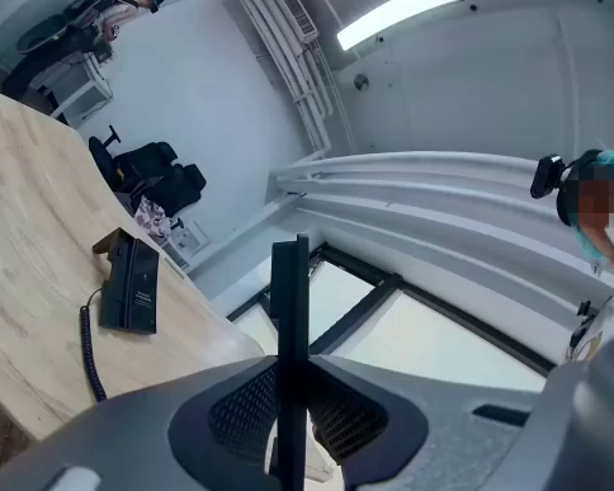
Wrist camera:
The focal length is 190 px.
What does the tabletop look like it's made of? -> It looks like light wood or a wood-effect laminate.
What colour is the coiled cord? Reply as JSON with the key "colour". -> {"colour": "black"}
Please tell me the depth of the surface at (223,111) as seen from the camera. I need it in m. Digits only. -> 2.15
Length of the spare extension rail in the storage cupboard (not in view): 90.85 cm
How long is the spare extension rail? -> 90.85 cm
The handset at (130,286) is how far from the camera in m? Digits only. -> 0.27
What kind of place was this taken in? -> It's an indoor office or lab-type room with white walls and exposed pipes.
